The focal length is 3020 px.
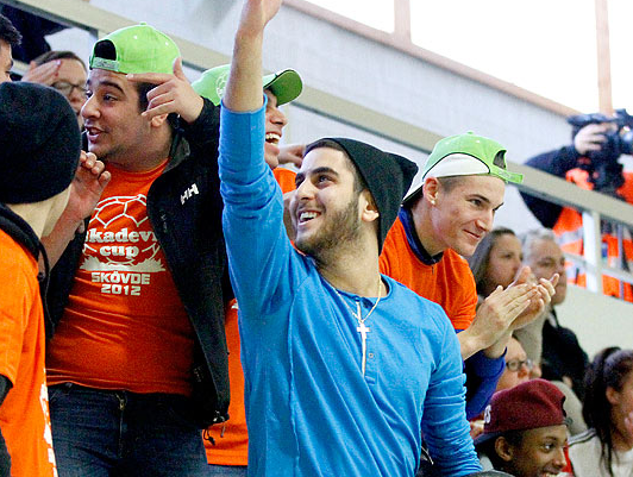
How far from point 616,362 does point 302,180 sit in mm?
5260

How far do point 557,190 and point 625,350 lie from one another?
2.79 metres

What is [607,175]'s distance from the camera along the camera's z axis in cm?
1459

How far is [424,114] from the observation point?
766 inches

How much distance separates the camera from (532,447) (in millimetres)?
8534

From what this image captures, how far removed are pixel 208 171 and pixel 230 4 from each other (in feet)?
35.1

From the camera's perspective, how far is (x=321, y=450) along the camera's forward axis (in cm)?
504

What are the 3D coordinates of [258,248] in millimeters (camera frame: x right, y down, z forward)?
(-97, 16, 5078)

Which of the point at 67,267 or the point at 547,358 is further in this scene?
the point at 547,358

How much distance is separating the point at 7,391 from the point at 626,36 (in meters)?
19.5

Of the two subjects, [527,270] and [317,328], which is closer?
[317,328]

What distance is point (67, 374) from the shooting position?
5578 mm

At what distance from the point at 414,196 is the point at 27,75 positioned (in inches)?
72.2

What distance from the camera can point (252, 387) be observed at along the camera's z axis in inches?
203

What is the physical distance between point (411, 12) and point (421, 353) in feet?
47.6

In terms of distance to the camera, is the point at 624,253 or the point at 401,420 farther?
the point at 624,253

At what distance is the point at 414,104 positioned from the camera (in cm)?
1939

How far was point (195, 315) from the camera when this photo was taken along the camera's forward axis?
18.6ft

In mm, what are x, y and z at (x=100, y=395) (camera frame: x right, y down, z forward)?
(-397, 289, 5551)

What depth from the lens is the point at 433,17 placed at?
20225 millimetres

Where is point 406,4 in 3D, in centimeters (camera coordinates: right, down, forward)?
(58, -152, 1968)

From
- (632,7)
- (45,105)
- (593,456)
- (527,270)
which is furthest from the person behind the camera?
(632,7)

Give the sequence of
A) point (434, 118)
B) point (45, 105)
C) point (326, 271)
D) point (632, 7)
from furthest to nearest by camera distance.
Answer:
point (632, 7) → point (434, 118) → point (326, 271) → point (45, 105)
